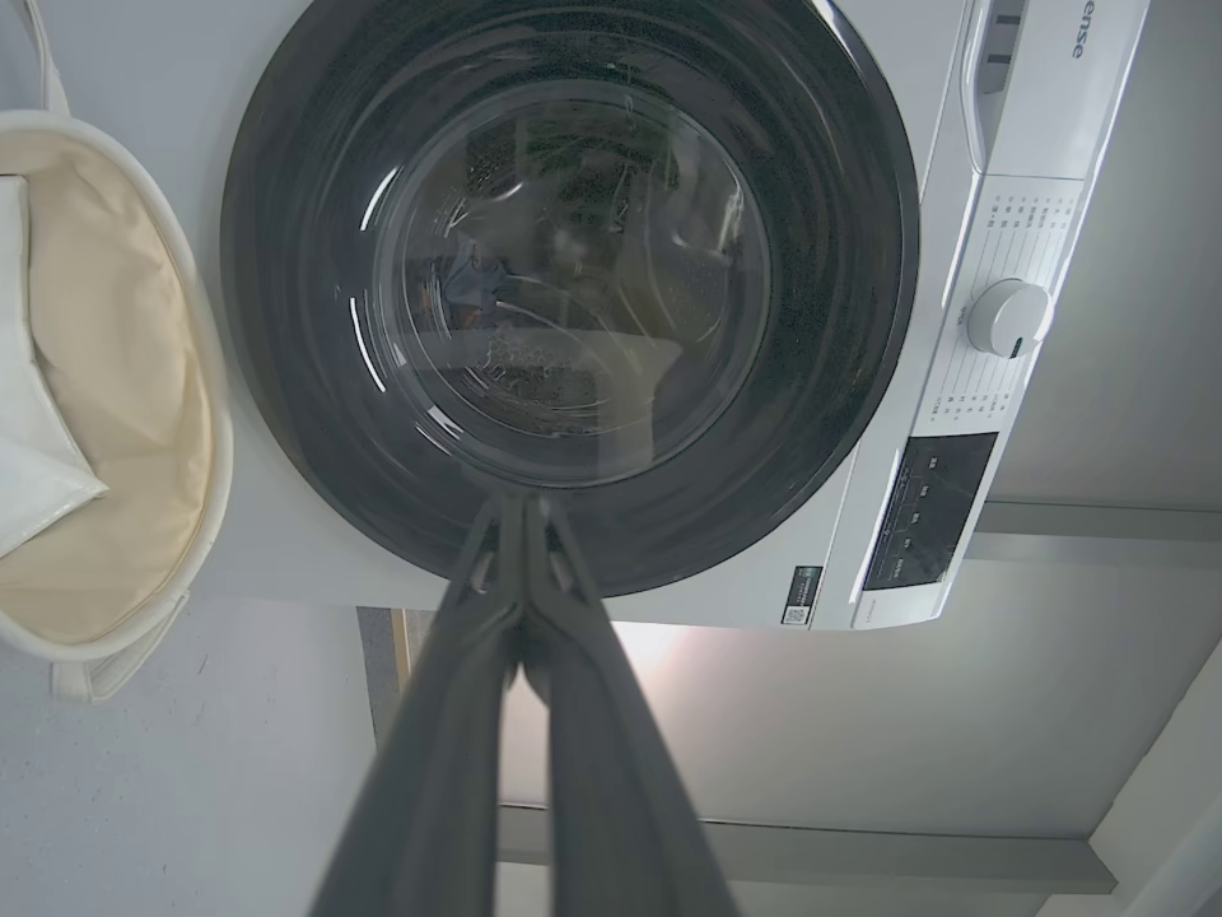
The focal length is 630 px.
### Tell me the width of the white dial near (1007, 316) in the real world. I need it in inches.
1.8 inches wide.

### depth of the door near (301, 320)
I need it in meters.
Depth: 0.464 meters.

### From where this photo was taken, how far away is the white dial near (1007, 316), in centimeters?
Depth: 41.8 centimeters.

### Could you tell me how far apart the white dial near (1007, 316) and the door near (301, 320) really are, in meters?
Approximately 0.497 meters.

